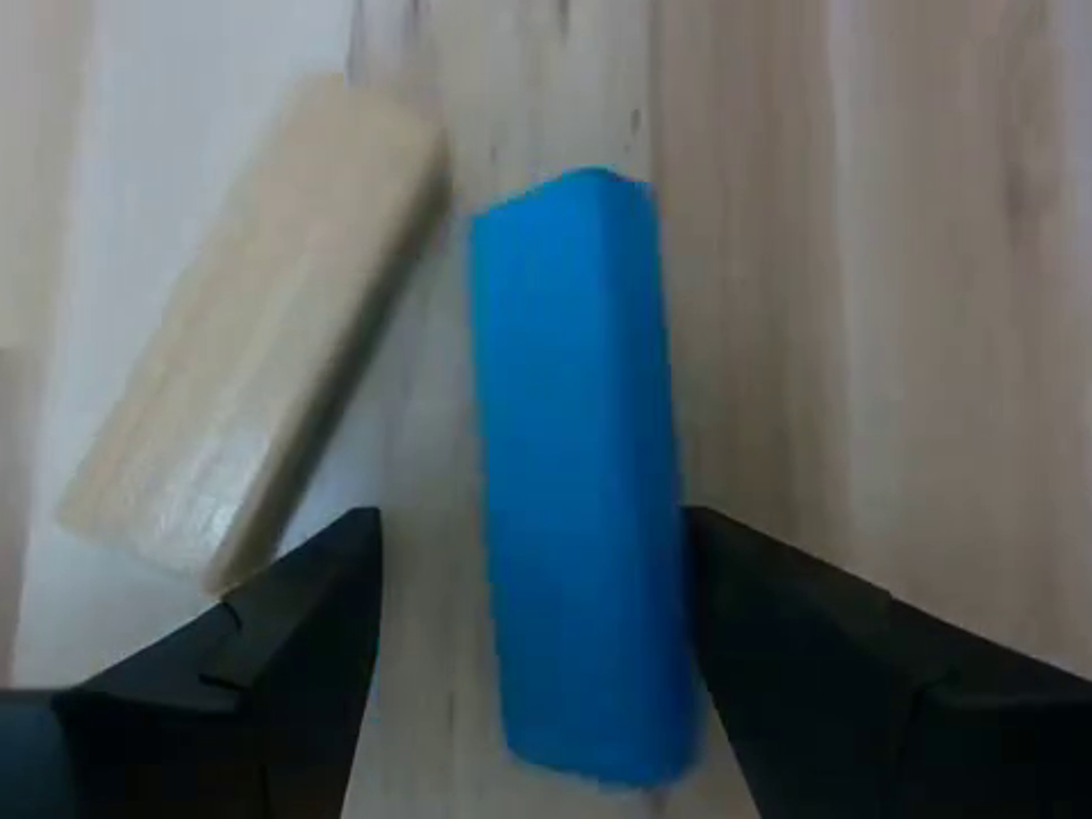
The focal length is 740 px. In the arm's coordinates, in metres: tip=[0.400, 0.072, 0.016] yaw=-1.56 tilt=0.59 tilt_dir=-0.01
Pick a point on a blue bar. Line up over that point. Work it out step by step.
Blue bar: pixel (574, 465)
Going straight down, the gripper lands at: (527, 544)
Offset right in the image ≈ 0.004 m
Offset up in the image ≈ 0.009 m
Image right, in the arm's axes = (cos(yaw), sin(yaw)) = (cos(-1.56), sin(-1.56)) = (0.011, -1.000)
Image up, in the arm's axes = (-sin(yaw), cos(yaw)) = (1.000, 0.011)
Move = offset right × image right + offset up × image up = 0.004 × (0.011, -1.000) + 0.009 × (1.000, 0.011) = (0.009, -0.004) m
New position = tip + move = (0.400, 0.072) + (0.009, -0.004) = (0.409, 0.068) m
Length of the move = √(0.009² + (-0.004)²) = 0.010 m
Already lined up (within 0.02 m)? 0.010 < 0.02, so yes
